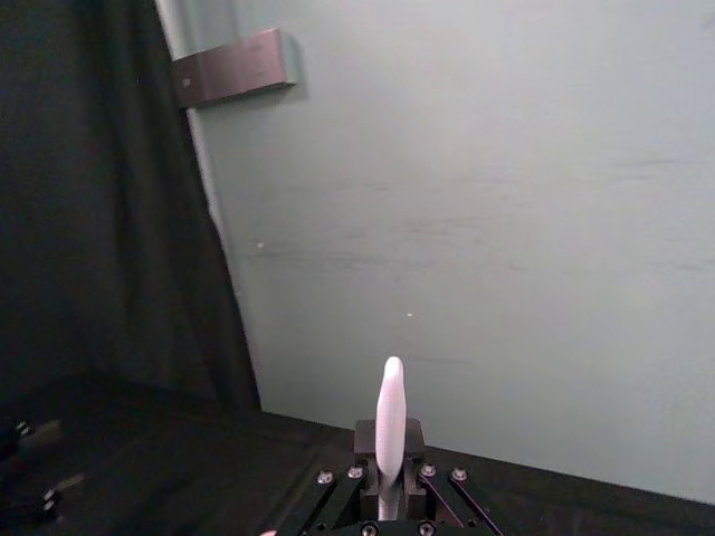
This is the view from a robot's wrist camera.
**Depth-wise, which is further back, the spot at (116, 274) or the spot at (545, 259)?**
spot at (116, 274)

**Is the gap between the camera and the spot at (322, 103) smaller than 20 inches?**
No

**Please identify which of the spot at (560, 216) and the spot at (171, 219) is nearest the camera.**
spot at (560, 216)

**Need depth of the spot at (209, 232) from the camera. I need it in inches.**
37.6

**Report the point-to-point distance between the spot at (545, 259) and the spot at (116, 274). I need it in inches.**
31.9

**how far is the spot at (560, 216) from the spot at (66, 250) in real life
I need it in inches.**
34.5

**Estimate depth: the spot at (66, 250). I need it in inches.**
32.5

